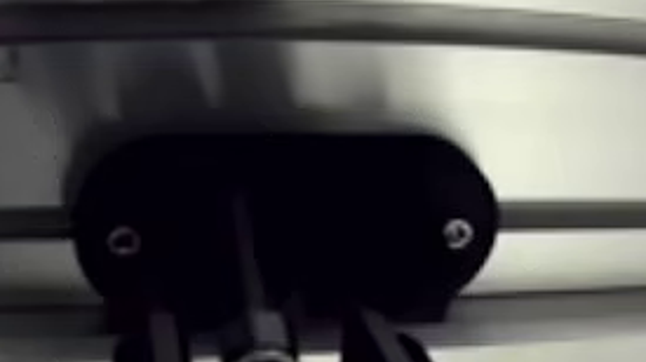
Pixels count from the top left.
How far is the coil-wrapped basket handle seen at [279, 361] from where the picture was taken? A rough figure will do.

I can't see the coil-wrapped basket handle here.

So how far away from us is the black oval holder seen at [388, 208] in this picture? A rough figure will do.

The black oval holder seen at [388, 208] sits about 21 cm away.

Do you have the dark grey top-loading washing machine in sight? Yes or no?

No.

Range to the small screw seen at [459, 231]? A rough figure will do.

I'd say 22 cm.

